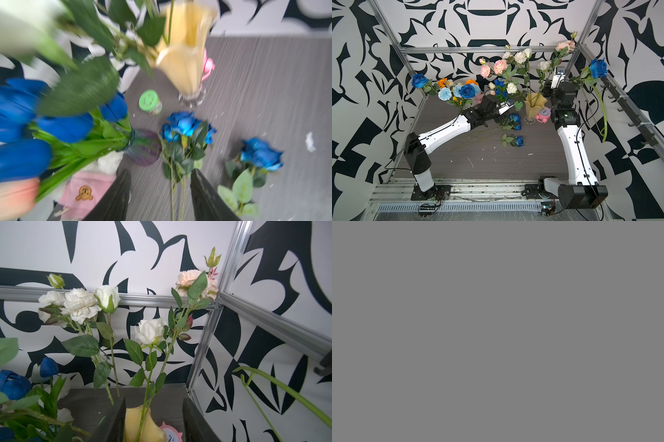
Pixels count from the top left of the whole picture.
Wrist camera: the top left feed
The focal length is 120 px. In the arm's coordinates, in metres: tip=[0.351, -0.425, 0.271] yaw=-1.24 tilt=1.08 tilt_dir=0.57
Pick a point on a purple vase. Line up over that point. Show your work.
Purple vase: pixel (144, 147)
Where the gripper would land: (201, 184)
Offset right in the image ≈ -0.112 m
Offset up in the image ≈ 0.072 m
Image right, in the arm's axes = (cos(yaw), sin(yaw)) = (cos(-1.24), sin(-1.24)) = (0.325, -0.946)
Image up, in the arm's axes = (-sin(yaw), cos(yaw)) = (0.946, 0.325)
Move = offset right * image right + offset up * image up = -0.112 * (0.325, -0.946) + 0.072 * (0.946, 0.325) = (0.032, 0.129) m
Goal = tip + move = (0.351, -0.425) + (0.032, 0.129) = (0.383, -0.296) m
Distance to move = sqrt(0.032^2 + 0.129^2) = 0.133 m
Lined up before the move (within 0.02 m)? 0.133 >= 0.02, so no
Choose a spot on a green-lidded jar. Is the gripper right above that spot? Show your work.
Green-lidded jar: pixel (149, 100)
Where the gripper would land: (201, 184)
Offset right in the image ≈ -0.114 m
Offset up in the image ≈ 0.220 m
Image right, in the arm's axes = (cos(yaw), sin(yaw)) = (cos(-1.24), sin(-1.24)) = (0.325, -0.946)
Image up, in the arm's axes = (-sin(yaw), cos(yaw)) = (0.946, 0.325)
Move = offset right * image right + offset up * image up = -0.114 * (0.325, -0.946) + 0.220 * (0.946, 0.325) = (0.171, 0.179) m
Goal = tip + move = (0.351, -0.425) + (0.171, 0.179) = (0.522, -0.246) m
Distance to move = sqrt(0.171^2 + 0.179^2) = 0.248 m
Lined up (within 0.02 m)? 0.248 >= 0.02, so no
